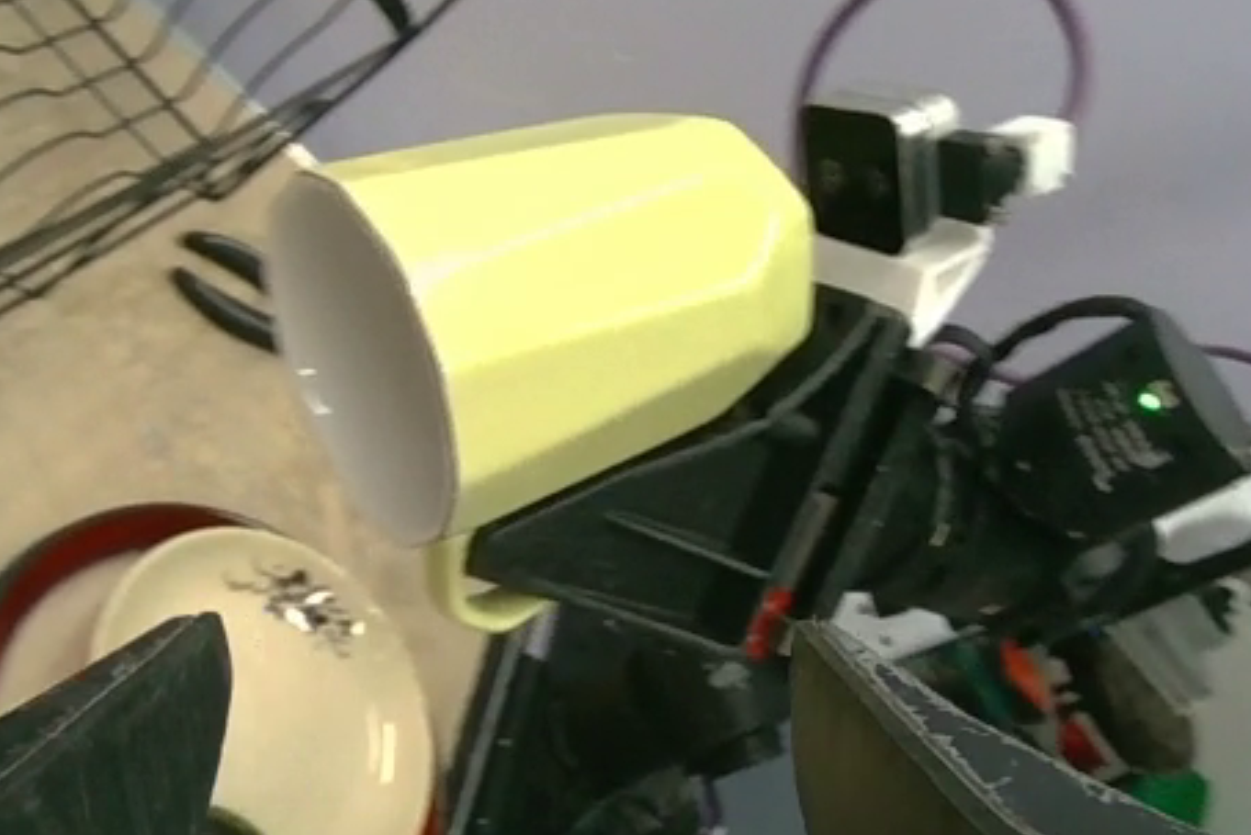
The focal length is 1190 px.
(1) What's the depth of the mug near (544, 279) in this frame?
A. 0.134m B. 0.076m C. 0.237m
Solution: C. 0.237m
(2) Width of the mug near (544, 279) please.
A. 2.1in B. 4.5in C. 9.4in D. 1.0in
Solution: B. 4.5in
